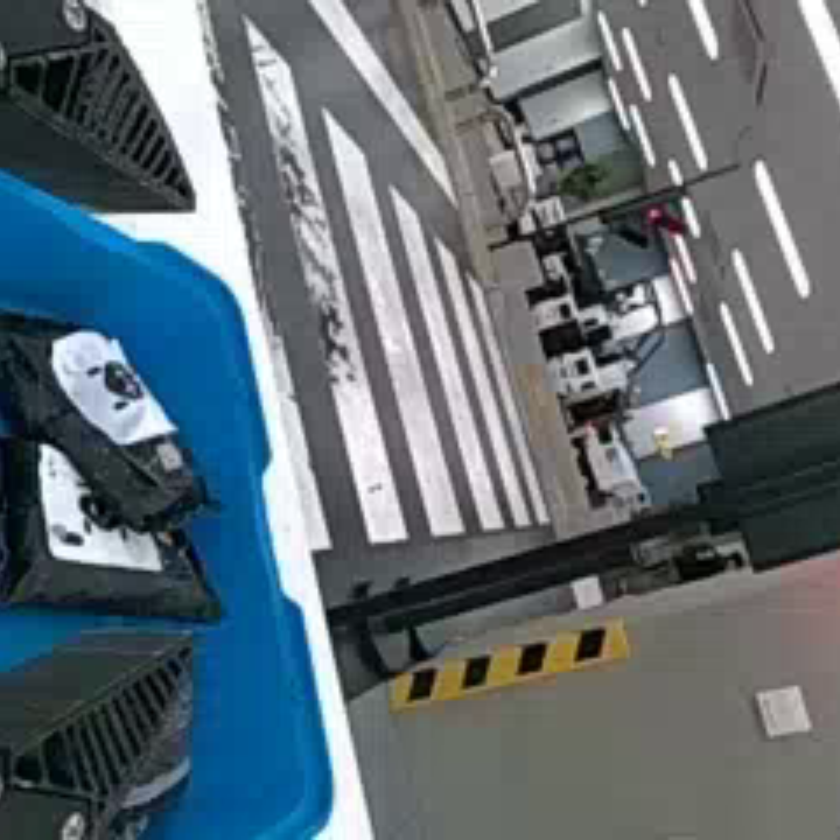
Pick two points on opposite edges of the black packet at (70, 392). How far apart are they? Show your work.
Actual size ≈ 12.6 cm
Edges: (19, 317), (166, 530)
Apparent size = √((166 - 19)² + (530 - 317)²) = 259 px
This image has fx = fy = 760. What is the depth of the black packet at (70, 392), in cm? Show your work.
Depth = focal length · actual size / apparent size = 760 · 12.6 / 259 = 37.0 cm
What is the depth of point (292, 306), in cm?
272.4
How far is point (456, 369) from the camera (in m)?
4.939
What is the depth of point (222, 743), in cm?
40.7
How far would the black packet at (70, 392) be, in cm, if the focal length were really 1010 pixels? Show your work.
Depth = focal length · actual size / apparent size = 1010 · 12.6 / 259 = 49.1 cm
